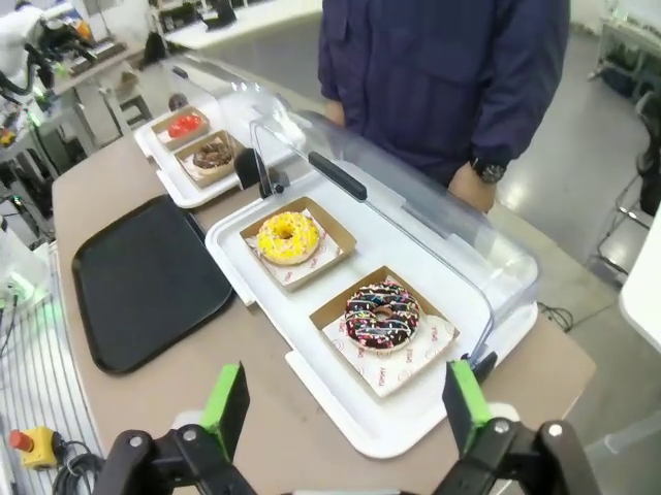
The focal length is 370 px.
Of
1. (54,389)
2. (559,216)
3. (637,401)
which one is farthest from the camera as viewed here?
(559,216)

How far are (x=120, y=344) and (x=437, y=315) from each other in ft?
1.527

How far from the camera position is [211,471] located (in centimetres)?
7.6

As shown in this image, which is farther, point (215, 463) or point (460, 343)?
point (460, 343)

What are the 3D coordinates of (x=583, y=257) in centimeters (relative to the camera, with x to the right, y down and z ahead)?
(120.2, 0.8, 149.7)

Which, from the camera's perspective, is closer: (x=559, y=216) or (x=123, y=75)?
(x=559, y=216)

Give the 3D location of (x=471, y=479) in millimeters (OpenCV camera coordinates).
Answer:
(33, 53, 73)

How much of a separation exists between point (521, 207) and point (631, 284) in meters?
1.414

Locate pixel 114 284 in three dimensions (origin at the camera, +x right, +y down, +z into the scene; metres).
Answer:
(-0.383, 0.051, 0.581)

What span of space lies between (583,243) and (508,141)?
1.394 metres

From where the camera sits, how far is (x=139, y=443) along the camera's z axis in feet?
0.268

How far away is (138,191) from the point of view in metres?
0.750

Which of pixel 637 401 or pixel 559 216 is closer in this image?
pixel 637 401

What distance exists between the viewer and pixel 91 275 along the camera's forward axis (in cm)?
60.3

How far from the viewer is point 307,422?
408 millimetres

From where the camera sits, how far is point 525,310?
1.482 feet

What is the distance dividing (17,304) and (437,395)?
1004 mm

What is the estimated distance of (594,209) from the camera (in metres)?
1.688

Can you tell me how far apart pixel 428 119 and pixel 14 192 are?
6.985 ft

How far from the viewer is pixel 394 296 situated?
1.504ft

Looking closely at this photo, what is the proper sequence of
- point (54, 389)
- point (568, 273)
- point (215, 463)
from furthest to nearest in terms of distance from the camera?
point (568, 273) → point (54, 389) → point (215, 463)

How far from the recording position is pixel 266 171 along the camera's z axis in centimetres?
60.2

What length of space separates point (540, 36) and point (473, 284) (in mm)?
404
